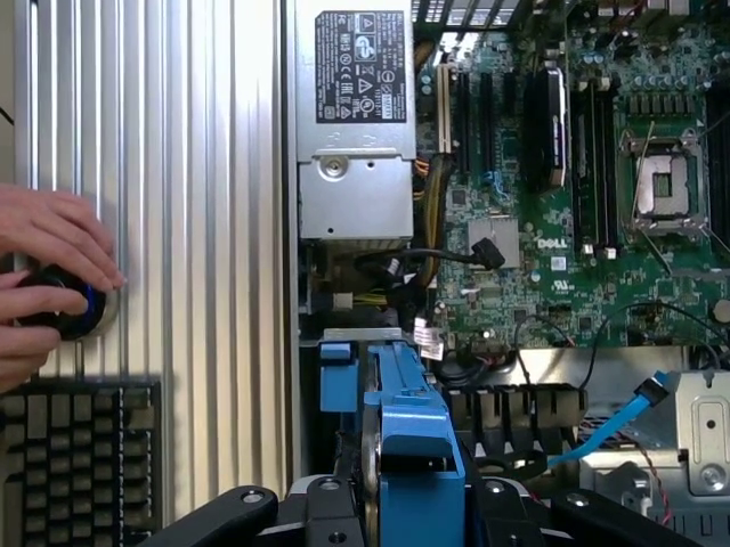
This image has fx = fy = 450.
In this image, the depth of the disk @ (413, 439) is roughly 10 cm.
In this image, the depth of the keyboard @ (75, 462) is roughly 37 cm.
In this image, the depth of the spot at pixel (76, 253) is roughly 36 cm.
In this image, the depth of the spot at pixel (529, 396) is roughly 32 cm.
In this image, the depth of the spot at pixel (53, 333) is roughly 35 cm.
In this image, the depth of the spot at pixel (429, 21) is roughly 39 cm.
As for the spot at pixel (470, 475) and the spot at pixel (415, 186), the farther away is the spot at pixel (415, 186).
